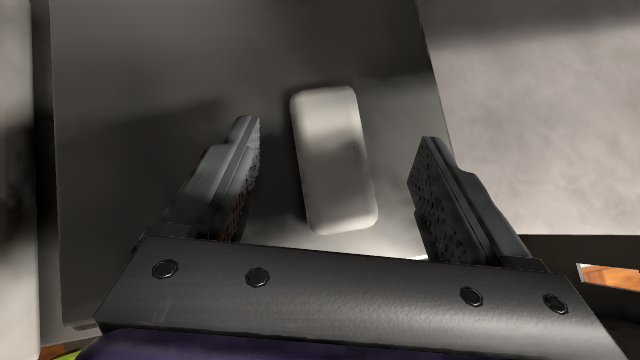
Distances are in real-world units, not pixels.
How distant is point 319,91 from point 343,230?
7.9 cm

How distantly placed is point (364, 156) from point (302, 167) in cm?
3.5

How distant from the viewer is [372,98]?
19.9cm

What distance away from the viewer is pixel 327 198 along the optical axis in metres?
0.166

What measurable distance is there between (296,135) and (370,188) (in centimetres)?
5.1

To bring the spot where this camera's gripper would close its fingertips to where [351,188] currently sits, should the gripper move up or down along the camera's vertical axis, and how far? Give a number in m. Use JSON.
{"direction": "down", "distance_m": 0.019}

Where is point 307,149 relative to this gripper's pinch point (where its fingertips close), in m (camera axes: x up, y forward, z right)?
(0.003, 0.017, -0.016)

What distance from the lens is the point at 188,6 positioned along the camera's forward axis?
20.1cm

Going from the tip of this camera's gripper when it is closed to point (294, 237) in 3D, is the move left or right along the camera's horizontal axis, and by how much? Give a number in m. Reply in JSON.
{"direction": "left", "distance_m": 0.024}

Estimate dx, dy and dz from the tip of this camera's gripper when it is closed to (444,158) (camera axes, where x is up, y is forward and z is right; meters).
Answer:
(-0.005, -0.023, 0.043)

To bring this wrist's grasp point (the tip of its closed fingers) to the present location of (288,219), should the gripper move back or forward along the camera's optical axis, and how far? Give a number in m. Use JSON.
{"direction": "forward", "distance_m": 0.030}

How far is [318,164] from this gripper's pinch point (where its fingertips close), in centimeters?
1.9

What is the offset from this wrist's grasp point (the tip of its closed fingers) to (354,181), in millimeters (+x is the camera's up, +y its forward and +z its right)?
(-15, 16, 10)

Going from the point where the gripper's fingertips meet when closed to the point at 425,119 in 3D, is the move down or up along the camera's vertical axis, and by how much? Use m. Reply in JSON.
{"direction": "up", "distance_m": 0.025}

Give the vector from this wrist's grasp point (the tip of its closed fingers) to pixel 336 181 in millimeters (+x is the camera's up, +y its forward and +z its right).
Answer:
(-15, 15, 0)

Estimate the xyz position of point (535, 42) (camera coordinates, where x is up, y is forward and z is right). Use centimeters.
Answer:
(16.6, 37.3, 26.0)

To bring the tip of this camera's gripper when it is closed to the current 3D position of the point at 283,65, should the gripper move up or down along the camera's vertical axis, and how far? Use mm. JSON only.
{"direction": "up", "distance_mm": 59}

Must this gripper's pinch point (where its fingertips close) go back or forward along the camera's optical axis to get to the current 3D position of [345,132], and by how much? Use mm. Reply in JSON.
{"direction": "forward", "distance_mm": 20}

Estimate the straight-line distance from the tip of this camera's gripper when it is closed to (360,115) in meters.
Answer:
0.054

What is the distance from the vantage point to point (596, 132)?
1.176 ft
